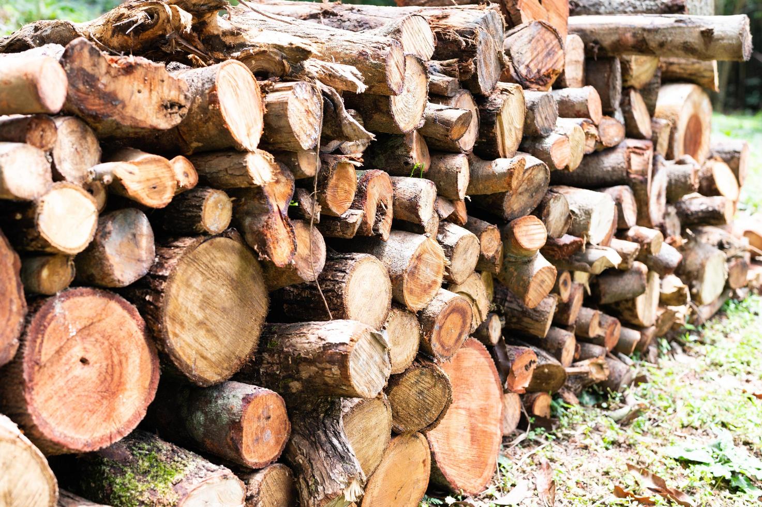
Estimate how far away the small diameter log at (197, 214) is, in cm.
202.3
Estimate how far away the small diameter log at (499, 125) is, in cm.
346.1
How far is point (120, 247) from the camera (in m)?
1.825
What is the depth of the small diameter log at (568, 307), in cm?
432.0
